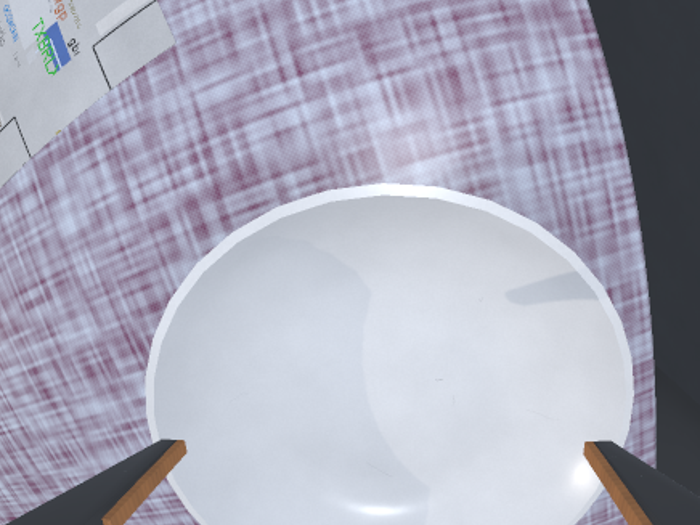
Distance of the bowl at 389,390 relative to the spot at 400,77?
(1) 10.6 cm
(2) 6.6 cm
1
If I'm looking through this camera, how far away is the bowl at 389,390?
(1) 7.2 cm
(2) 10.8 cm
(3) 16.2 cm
3
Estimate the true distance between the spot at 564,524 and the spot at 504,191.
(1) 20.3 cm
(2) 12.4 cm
2
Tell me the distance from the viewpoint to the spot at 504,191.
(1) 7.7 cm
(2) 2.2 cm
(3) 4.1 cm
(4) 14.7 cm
4
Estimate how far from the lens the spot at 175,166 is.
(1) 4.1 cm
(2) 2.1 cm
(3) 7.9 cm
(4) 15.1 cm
4
